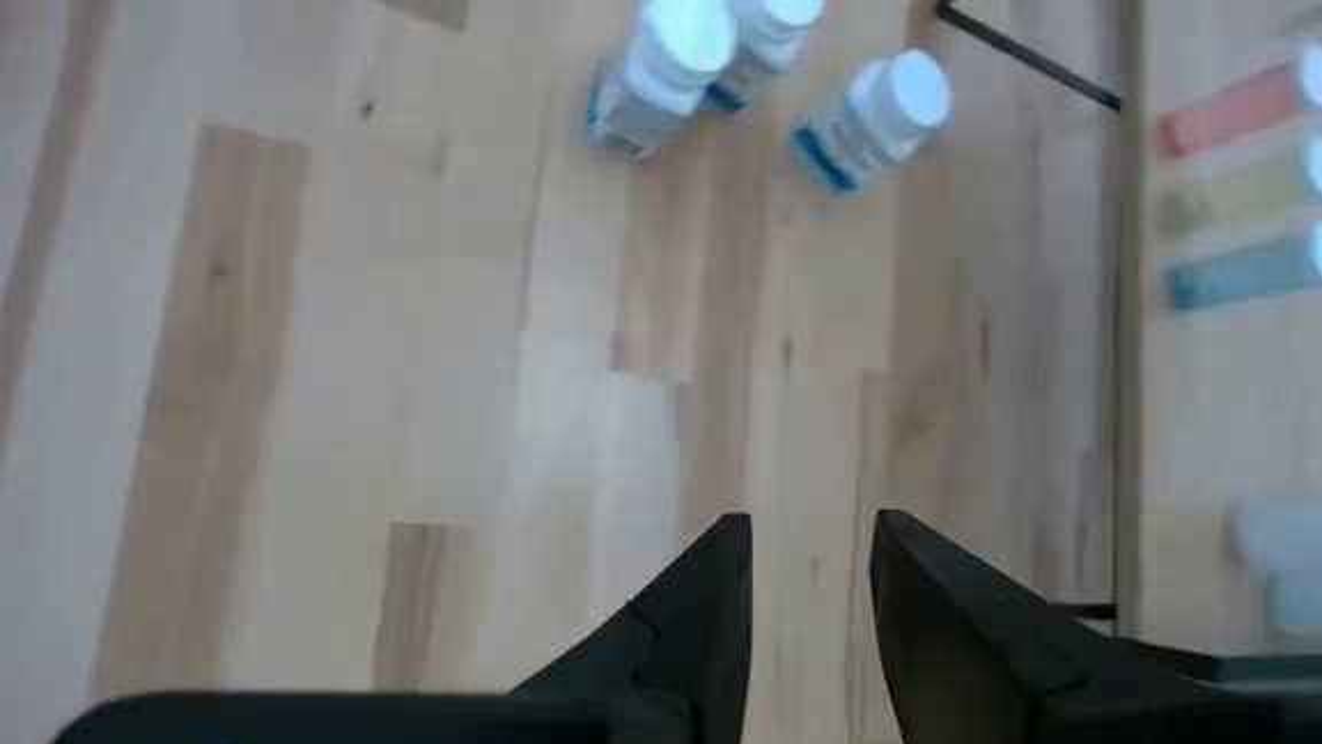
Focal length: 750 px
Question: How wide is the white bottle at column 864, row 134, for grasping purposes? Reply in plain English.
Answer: For the white bottle at column 864, row 134, the width is 1.9 inches.

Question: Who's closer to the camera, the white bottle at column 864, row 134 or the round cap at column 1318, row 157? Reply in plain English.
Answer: Out of the white bottle at column 864, row 134 and the round cap at column 1318, row 157, closest to the camera is the round cap.

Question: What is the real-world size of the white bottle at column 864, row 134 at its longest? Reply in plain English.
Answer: From one end to the other, the white bottle at column 864, row 134 is roughly 3.5 inches.

